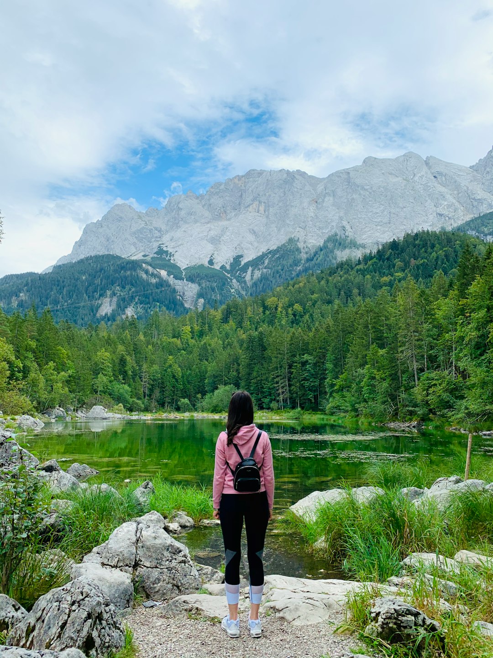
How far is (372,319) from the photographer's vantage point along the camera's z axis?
6656 centimetres

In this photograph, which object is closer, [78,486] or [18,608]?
[18,608]

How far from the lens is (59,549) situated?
6625 millimetres

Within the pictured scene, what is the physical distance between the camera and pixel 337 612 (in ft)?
17.3

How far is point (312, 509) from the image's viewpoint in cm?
1144

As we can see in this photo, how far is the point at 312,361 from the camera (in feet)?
261

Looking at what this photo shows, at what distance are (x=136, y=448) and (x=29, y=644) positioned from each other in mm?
26514

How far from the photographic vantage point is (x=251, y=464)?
482 centimetres

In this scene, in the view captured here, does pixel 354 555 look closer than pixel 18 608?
No

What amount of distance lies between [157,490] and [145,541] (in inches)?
276

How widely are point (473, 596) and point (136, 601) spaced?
4.31 m

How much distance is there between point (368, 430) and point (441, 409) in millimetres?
7533

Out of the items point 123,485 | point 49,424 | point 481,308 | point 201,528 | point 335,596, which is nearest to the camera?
point 335,596

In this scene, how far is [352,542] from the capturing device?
733cm

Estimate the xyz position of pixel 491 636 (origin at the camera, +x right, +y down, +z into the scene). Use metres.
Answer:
(2.14, 2.68, 3.80)

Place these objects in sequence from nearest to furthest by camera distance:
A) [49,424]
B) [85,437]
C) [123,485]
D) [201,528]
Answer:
1. [201,528]
2. [123,485]
3. [85,437]
4. [49,424]

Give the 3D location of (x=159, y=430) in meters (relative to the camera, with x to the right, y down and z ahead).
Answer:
(-9.33, 10.90, 46.72)

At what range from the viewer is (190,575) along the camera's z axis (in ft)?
22.1

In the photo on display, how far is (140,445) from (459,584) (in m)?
28.8

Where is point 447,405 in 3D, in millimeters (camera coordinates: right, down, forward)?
(19766, 7578, 42906)

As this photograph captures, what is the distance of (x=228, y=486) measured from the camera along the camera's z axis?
4.93 metres

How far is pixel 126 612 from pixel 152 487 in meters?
9.01

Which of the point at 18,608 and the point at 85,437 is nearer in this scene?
the point at 18,608
